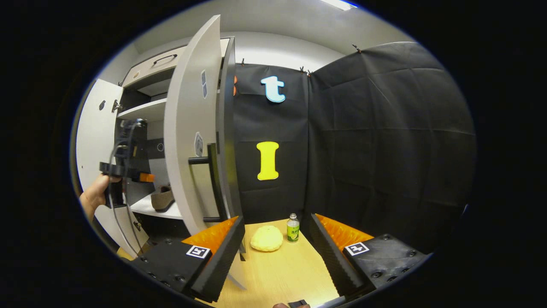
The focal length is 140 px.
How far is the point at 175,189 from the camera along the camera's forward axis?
12.1 cm

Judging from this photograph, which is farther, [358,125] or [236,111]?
[236,111]

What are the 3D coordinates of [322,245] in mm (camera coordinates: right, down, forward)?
(39, 81, 84)

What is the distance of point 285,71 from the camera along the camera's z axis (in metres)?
1.10

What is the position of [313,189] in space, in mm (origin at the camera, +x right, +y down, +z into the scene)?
(359, 332, 1191)

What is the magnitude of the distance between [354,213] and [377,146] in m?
0.54

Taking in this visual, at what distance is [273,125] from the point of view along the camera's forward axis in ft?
3.62

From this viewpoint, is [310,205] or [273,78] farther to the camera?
[310,205]

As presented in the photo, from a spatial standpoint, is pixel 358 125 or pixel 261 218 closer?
pixel 358 125

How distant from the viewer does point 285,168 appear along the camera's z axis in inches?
46.45

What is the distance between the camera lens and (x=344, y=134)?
0.85 metres

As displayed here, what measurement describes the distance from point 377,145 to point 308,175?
718 mm

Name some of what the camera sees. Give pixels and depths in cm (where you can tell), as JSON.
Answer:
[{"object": "green label", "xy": [292, 229], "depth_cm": 65.4}, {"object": "light wooden worktop", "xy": [282, 273]}, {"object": "dark bar handle", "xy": [215, 181], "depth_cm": 15.8}]

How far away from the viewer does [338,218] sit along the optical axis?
35.63 inches

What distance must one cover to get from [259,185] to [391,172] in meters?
0.96

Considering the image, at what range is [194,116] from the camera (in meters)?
0.17

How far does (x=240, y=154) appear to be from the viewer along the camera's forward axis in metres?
1.02

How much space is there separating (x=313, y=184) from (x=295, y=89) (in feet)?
3.35
